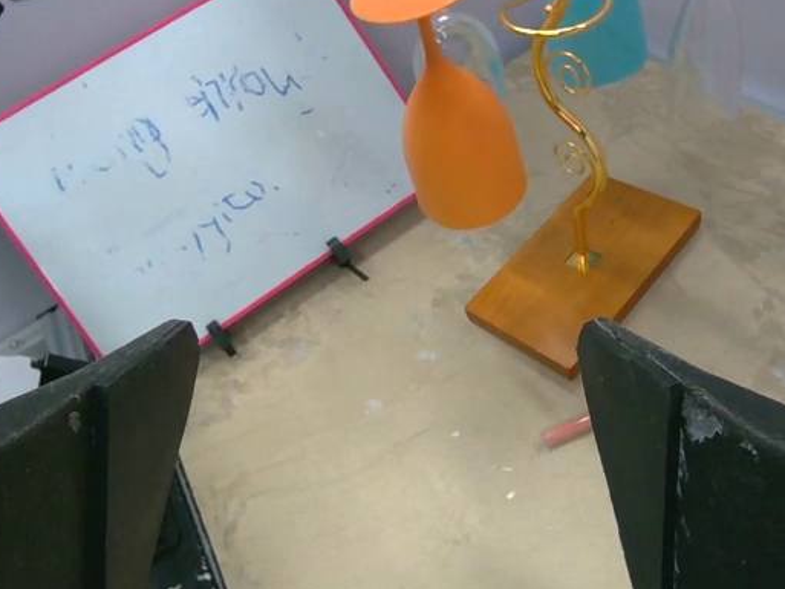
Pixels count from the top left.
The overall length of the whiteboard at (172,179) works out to 410 millimetres.
